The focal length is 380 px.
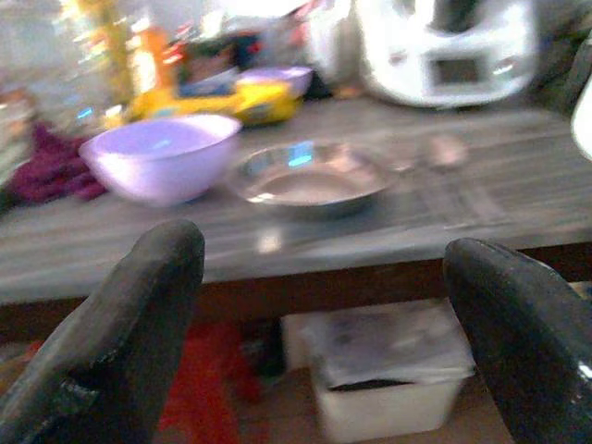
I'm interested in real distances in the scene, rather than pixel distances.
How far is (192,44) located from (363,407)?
82.7 cm

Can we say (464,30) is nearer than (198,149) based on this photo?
No

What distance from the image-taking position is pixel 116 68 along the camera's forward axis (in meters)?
0.75

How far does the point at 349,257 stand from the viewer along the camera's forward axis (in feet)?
0.98

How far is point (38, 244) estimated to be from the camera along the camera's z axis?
0.33 meters

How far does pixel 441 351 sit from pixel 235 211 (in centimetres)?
61.7

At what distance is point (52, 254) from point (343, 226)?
247 mm

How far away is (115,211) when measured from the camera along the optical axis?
37.2 cm

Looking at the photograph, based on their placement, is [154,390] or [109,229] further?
[109,229]

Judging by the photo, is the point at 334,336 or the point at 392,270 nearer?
the point at 392,270

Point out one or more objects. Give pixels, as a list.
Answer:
- white lidded bin [388, 369]

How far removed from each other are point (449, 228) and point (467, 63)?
45.9 cm

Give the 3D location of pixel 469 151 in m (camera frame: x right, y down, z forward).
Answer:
(0.216, -0.089, 0.471)

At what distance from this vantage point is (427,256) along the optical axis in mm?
302

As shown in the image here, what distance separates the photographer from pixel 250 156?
39.7cm

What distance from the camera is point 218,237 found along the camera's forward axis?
32.2 cm

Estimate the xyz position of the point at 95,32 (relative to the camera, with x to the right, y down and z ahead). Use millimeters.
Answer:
(-393, -366, 719)

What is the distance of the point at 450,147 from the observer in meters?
0.44
